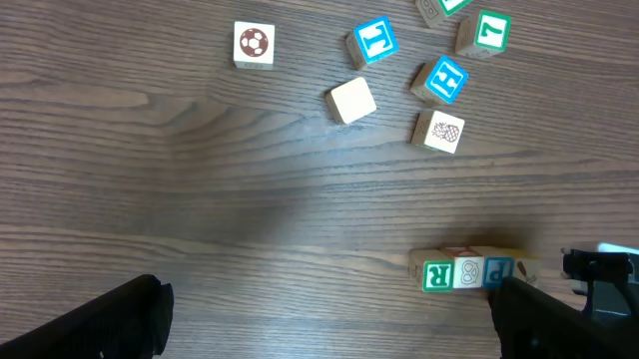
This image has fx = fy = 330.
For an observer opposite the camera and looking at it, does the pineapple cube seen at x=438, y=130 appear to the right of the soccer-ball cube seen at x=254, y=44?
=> no
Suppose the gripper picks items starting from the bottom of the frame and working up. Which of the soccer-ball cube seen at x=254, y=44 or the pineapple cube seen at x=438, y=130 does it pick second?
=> the soccer-ball cube
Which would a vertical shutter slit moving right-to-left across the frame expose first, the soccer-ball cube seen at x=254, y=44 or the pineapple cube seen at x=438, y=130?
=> the pineapple cube
